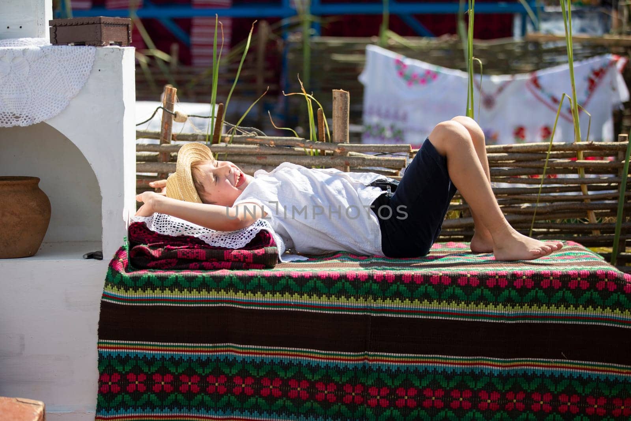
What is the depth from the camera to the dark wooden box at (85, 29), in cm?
530.9
